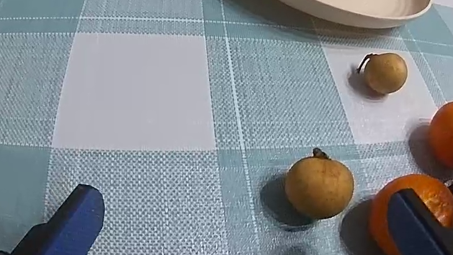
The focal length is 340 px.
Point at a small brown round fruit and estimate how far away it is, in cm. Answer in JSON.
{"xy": [386, 72], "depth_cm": 18.5}
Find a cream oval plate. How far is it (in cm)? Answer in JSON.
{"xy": [387, 3], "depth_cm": 26.1}
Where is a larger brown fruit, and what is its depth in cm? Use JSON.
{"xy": [318, 187], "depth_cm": 12.9}
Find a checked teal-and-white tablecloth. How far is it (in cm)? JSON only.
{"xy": [122, 75], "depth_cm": 16.8}
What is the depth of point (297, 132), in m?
0.171
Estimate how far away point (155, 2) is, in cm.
20.6
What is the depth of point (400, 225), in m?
0.098
